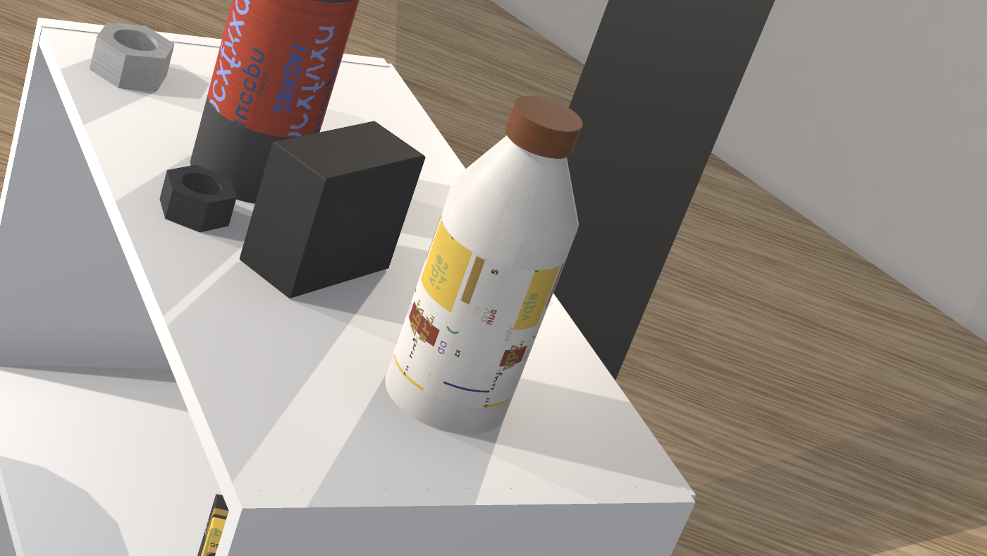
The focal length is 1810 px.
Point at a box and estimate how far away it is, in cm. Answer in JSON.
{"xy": [330, 207], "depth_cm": 83.7}
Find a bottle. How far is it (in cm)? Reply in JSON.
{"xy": [489, 275], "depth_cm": 76.1}
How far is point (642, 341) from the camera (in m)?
3.454
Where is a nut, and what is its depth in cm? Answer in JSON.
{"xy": [197, 198], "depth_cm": 87.2}
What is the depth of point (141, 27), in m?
1.007
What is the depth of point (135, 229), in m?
0.863
